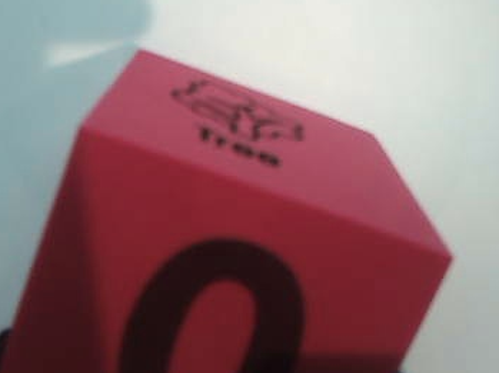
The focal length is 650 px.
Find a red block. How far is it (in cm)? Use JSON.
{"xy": [242, 263], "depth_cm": 8.1}
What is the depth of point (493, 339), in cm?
15.8
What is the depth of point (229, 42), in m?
0.141
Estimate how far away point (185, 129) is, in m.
0.090
